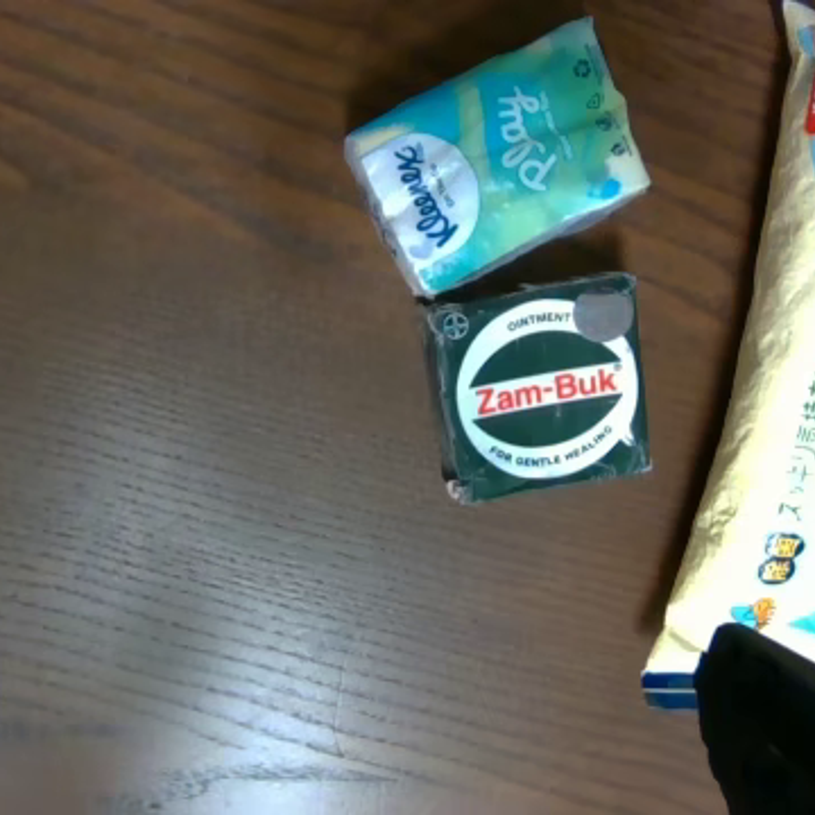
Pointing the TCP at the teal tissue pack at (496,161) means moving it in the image up.
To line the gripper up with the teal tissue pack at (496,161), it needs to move 4.4 cm to the right.
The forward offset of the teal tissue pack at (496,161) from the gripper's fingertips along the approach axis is 14.2 cm.
